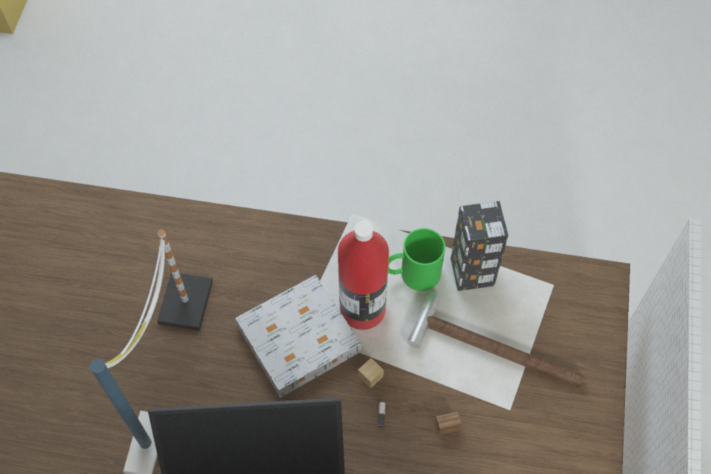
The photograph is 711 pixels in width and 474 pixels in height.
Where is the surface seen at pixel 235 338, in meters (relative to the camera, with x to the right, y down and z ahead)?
(-0.226, 0.190, 1.854)

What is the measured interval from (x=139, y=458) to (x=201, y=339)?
247 mm

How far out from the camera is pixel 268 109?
9.377 feet

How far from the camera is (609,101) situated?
9.412 ft

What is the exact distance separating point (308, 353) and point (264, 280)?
0.640ft

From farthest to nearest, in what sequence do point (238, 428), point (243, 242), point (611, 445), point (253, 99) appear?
point (253, 99), point (243, 242), point (611, 445), point (238, 428)

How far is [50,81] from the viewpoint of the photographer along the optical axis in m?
2.91

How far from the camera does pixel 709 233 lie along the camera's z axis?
265.7 centimetres

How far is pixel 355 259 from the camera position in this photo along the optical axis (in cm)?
164.5

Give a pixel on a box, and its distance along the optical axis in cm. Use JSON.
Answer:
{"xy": [478, 245], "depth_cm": 174.4}

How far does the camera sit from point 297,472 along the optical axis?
5.574 feet

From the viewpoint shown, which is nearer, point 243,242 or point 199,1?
point 243,242

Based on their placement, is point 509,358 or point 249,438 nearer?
point 249,438

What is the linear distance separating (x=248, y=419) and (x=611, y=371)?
0.68 m

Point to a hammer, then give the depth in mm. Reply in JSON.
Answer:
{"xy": [483, 343], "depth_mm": 1821}

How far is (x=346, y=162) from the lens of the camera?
276.9 cm

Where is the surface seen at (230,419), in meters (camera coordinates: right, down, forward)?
(-0.203, 0.298, 1.612)

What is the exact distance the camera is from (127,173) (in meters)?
2.75

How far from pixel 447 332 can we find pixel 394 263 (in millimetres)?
184
